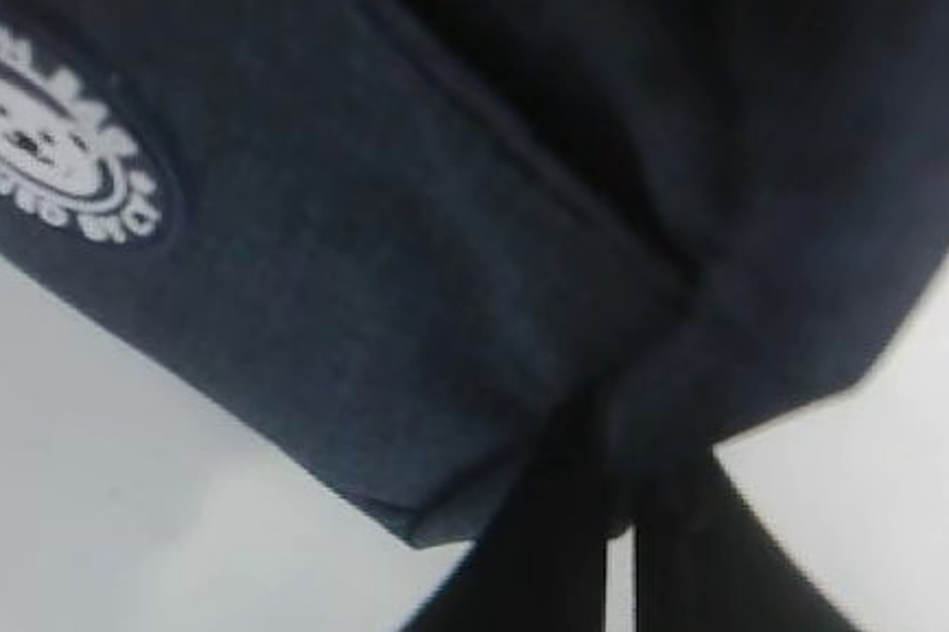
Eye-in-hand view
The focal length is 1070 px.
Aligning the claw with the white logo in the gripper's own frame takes 0.065 metres to the left and 0.043 metres up.
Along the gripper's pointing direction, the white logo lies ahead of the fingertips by 0.011 metres.
